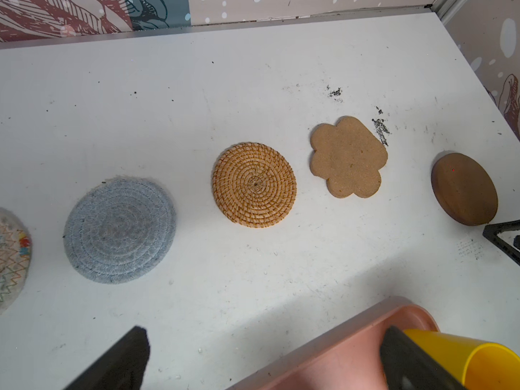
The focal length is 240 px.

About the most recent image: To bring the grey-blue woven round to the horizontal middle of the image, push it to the right.
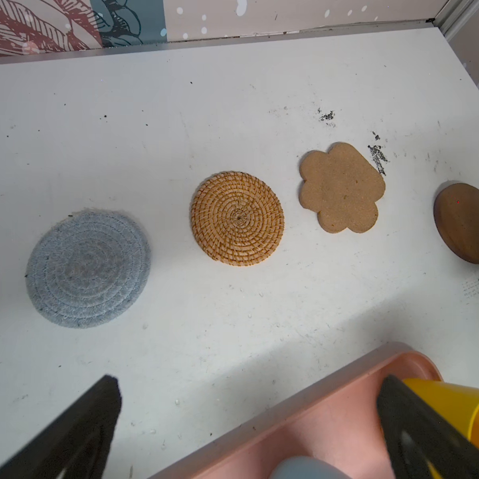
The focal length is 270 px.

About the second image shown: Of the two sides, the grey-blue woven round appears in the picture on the left.
